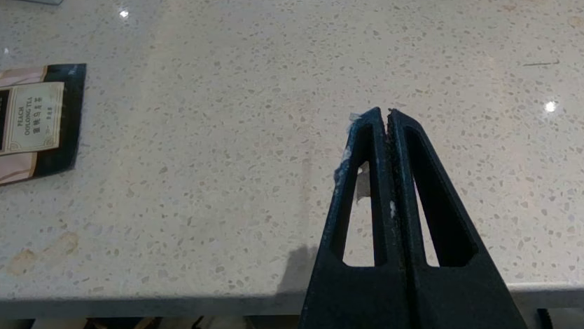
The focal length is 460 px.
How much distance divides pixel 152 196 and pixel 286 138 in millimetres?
88

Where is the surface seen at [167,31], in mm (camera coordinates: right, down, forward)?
(-96, -105, 366)

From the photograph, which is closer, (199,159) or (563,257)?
(563,257)

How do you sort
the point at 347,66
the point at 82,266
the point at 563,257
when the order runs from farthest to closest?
the point at 347,66
the point at 82,266
the point at 563,257

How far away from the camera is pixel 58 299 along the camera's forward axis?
0.26 metres

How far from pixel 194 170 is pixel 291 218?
2.82 inches

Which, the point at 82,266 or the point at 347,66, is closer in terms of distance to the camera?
the point at 82,266

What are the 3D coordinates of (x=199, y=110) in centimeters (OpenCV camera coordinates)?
(-6.1, -3.7, 31.6)

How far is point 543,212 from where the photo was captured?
0.785ft

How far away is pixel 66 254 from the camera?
0.896 feet

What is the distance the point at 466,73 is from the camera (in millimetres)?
299

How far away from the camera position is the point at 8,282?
0.27 m

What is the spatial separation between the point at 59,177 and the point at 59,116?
51 millimetres

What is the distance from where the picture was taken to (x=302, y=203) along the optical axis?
0.874 feet

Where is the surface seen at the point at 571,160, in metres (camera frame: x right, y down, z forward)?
(0.166, -0.002, 0.252)

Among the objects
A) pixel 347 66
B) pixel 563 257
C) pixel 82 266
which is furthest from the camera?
pixel 347 66

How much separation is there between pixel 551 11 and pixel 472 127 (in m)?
0.14

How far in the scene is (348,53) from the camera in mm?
326

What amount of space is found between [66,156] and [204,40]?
0.417ft

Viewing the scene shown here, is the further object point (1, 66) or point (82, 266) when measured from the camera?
point (1, 66)

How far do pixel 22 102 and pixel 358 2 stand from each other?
0.26 metres

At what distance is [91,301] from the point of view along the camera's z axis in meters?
0.26

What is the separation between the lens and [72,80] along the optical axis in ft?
1.15
